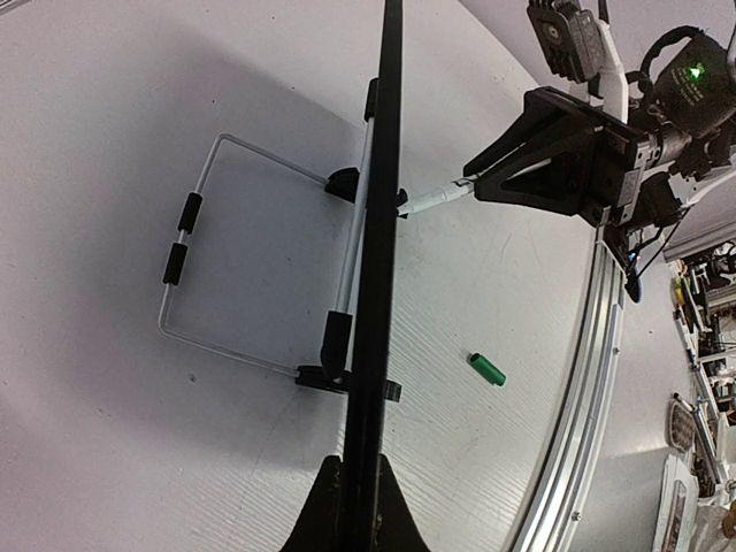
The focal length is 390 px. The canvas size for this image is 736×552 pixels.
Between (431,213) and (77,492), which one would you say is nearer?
(77,492)

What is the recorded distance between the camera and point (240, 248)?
267mm

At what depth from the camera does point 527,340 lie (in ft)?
1.282

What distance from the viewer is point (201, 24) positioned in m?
0.309

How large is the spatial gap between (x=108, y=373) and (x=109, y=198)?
4.58 inches

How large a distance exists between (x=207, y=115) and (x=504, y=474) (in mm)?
415

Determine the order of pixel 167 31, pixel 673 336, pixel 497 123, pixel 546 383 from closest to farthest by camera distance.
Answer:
1. pixel 167 31
2. pixel 546 383
3. pixel 497 123
4. pixel 673 336

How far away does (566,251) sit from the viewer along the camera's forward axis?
49.4cm

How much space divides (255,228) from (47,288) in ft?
0.502

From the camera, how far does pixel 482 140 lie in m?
0.468

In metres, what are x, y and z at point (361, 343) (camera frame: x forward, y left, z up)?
(0.062, -0.001, -0.012)

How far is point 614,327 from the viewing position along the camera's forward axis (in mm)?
484

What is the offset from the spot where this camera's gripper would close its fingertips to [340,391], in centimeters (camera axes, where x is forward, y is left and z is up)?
(16.9, 1.2, -3.3)

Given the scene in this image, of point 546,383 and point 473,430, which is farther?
point 546,383

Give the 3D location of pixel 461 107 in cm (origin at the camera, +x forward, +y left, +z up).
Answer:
(47.0, -13.5, 21.1)

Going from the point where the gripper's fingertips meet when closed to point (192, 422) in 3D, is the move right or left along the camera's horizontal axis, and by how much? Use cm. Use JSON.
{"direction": "left", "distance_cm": 10.2}

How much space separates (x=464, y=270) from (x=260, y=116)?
23.6 cm

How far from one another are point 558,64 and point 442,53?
0.365 meters

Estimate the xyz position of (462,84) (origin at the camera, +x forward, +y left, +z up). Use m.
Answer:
(0.494, -0.147, 0.258)

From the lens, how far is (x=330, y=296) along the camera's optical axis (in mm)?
292

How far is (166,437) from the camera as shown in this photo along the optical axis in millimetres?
203

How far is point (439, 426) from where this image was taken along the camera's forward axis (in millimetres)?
302

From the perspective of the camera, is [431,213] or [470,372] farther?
[431,213]

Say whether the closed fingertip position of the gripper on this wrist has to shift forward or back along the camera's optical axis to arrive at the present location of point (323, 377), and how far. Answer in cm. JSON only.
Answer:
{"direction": "forward", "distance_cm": 15.9}

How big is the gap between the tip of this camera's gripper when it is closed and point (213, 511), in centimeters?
17.2

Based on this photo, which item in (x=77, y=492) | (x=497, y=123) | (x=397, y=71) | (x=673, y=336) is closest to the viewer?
(x=397, y=71)

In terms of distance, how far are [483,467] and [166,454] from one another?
0.264 metres
